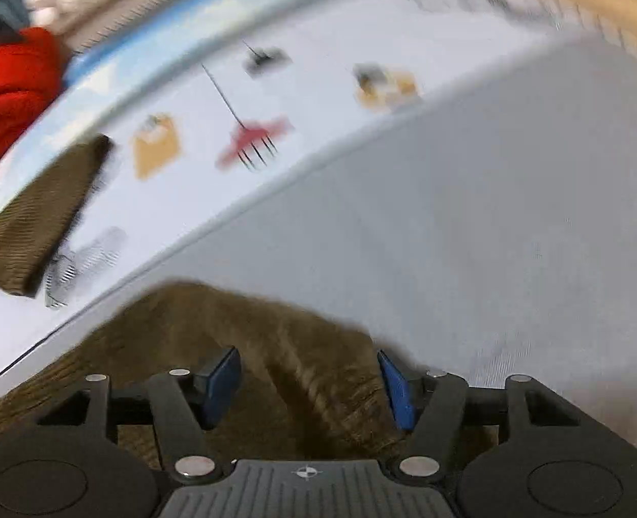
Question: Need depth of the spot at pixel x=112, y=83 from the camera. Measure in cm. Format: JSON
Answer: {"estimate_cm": 58.0}

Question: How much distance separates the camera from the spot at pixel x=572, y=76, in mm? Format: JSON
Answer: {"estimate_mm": 258}

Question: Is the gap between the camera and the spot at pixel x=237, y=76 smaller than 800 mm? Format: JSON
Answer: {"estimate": true}

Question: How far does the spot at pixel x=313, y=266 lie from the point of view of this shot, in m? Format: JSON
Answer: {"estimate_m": 0.241}

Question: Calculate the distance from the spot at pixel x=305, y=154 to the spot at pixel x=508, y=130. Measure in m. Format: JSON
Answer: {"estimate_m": 0.162}

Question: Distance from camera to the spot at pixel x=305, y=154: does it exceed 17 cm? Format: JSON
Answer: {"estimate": true}

